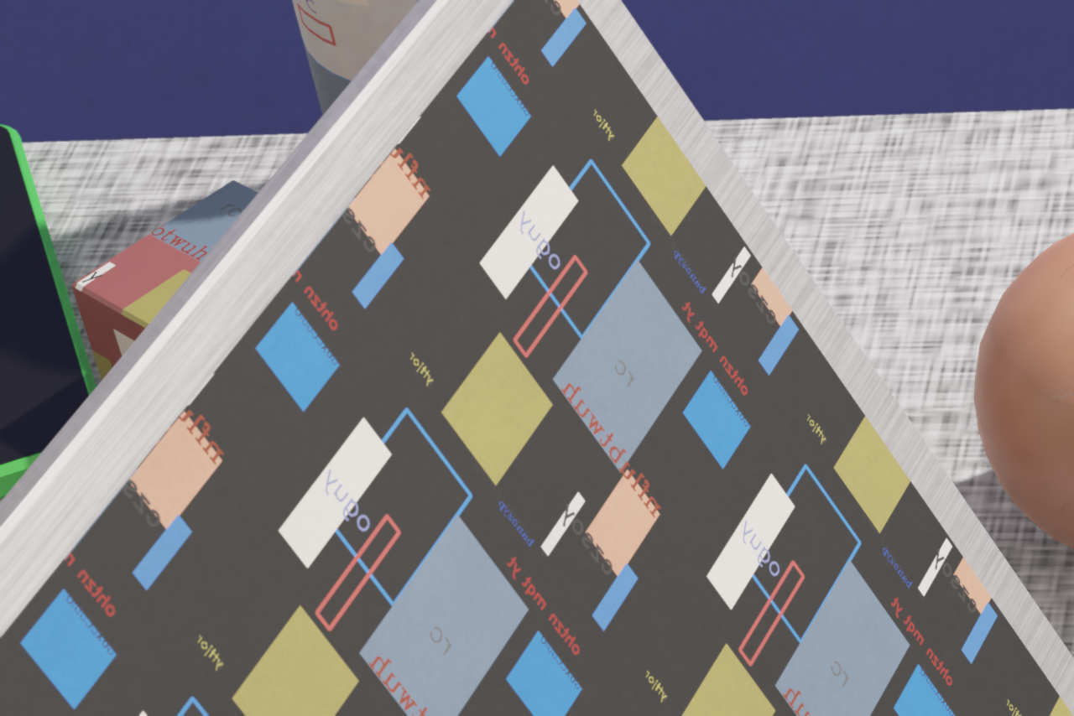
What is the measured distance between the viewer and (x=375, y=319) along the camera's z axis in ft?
1.80

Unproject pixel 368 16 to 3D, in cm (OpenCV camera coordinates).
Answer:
(-3.5, -7.2, 80.9)

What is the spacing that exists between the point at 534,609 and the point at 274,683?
0.175ft

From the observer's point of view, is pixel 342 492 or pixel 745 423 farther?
pixel 745 423

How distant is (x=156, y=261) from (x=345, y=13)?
66 millimetres

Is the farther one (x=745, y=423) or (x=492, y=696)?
(x=745, y=423)

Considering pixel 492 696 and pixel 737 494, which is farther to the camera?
pixel 737 494

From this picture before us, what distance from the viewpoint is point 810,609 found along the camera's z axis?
1.976 ft

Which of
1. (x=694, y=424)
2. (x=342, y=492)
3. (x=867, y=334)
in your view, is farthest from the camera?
(x=867, y=334)

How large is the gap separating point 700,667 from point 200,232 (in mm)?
268

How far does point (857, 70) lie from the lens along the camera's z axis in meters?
0.99

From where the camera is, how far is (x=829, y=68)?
99.4 cm

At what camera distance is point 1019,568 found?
748 mm

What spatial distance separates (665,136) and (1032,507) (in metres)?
0.15

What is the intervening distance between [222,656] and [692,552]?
9.8cm

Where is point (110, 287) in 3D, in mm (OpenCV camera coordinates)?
(-89, -15, 810)

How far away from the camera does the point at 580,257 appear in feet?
1.91

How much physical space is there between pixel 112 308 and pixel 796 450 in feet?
0.78

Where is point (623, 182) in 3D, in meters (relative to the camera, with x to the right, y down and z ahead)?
(0.013, -0.027, 0.593)

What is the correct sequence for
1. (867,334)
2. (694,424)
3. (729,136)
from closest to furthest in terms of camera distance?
1. (694,424)
2. (867,334)
3. (729,136)

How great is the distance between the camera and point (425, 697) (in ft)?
1.76

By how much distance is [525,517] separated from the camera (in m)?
0.56

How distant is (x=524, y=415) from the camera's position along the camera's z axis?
0.56 metres
